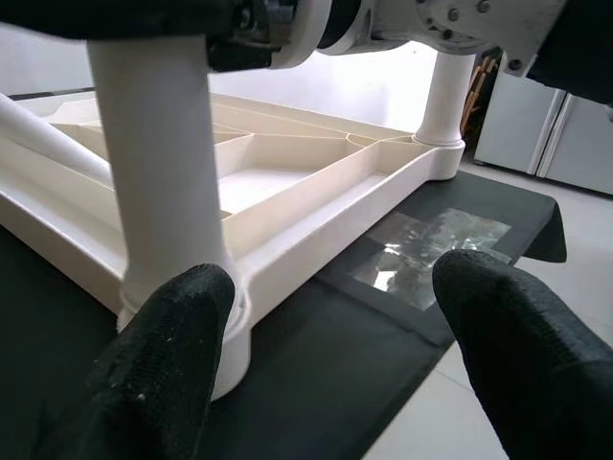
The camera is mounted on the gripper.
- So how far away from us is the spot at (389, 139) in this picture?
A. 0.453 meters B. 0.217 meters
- A
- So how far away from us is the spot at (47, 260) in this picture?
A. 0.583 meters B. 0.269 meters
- B
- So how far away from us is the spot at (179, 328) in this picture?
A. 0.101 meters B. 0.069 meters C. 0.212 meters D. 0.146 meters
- B
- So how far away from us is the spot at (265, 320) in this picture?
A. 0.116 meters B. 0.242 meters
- B
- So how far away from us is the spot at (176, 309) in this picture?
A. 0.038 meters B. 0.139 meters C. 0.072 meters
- C
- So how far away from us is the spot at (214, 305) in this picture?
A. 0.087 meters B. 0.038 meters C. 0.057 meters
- A
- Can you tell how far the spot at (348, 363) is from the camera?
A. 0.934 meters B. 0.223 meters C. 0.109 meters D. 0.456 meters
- B
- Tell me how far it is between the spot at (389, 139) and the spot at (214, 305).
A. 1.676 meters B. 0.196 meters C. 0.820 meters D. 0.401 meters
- D
